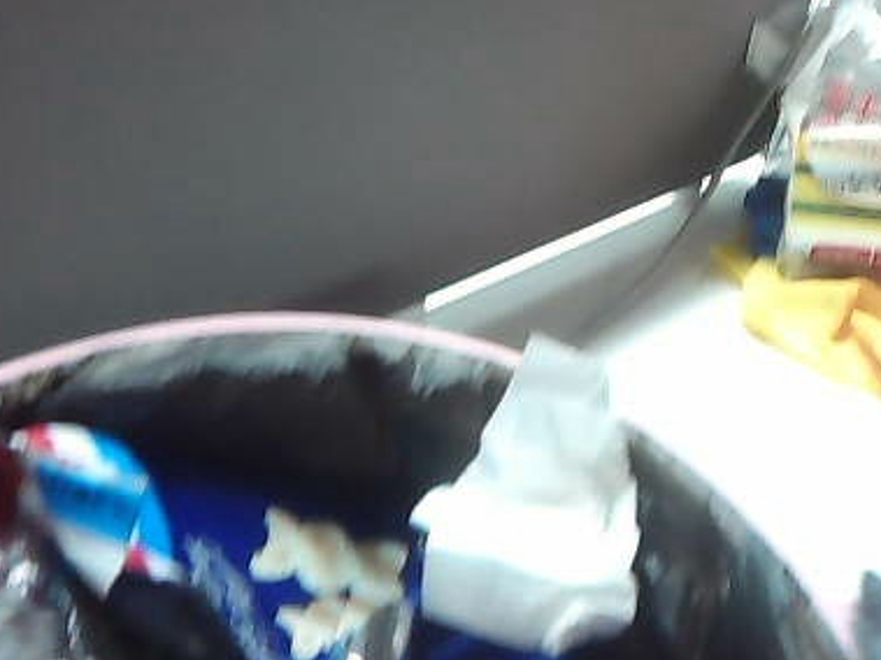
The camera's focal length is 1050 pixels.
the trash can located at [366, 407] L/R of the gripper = left
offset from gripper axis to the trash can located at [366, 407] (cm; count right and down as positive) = (-4.0, 10.8)
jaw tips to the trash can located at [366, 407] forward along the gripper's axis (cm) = 15.8
